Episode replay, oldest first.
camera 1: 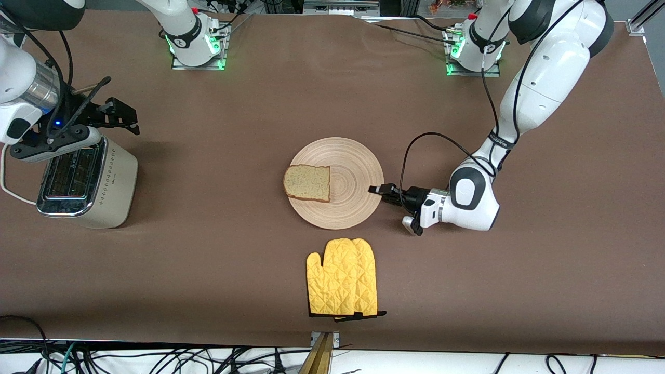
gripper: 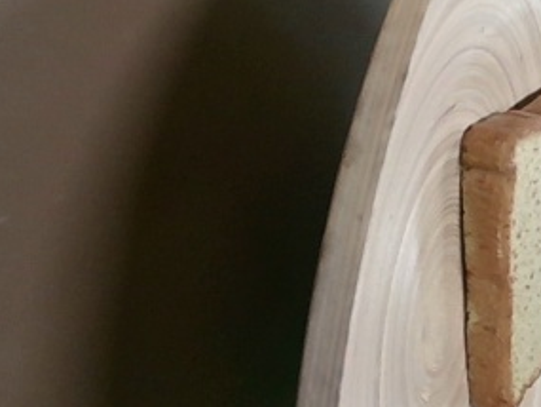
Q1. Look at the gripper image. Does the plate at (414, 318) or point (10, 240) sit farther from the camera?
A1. The plate at (414, 318)

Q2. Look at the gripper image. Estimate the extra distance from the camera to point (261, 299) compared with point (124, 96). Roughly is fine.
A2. Roughly 5 centimetres

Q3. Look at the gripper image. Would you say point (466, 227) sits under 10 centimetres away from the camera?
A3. No

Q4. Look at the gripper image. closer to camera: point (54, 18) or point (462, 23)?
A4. Point (54, 18)

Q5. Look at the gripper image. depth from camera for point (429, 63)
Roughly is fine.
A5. Roughly 19 centimetres

